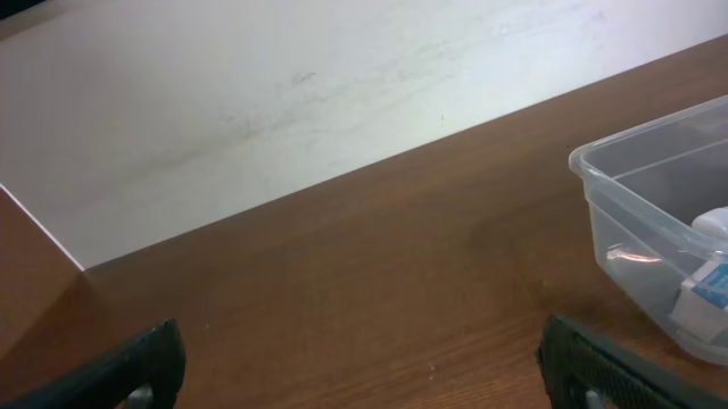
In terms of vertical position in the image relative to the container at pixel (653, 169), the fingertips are further down.
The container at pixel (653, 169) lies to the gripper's right.
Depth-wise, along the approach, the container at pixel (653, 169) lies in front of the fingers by 19.2 centimetres.
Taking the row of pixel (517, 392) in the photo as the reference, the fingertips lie above it.
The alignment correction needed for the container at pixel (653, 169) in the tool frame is 22.0 centimetres to the right and 2.6 centimetres down.
